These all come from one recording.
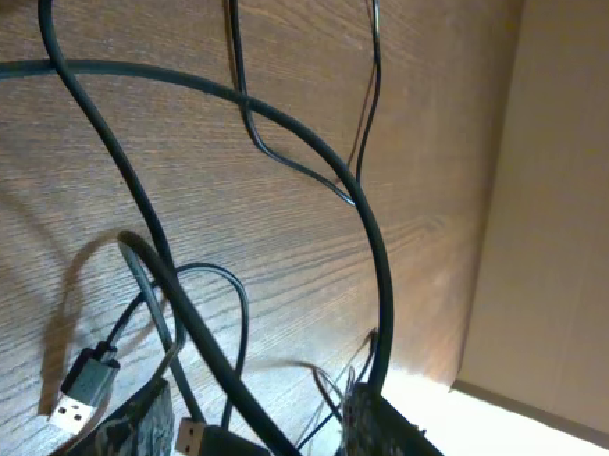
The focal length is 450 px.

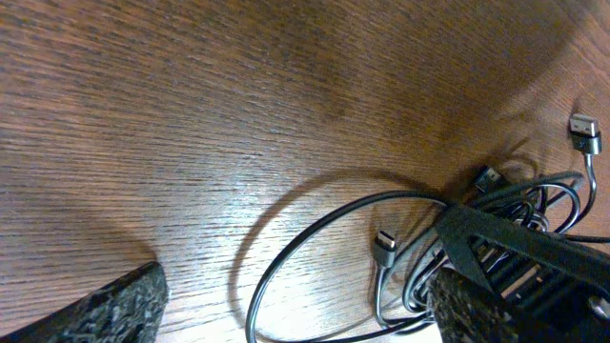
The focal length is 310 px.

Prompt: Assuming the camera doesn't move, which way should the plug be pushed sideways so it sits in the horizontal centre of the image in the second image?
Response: left

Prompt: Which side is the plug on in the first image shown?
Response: left

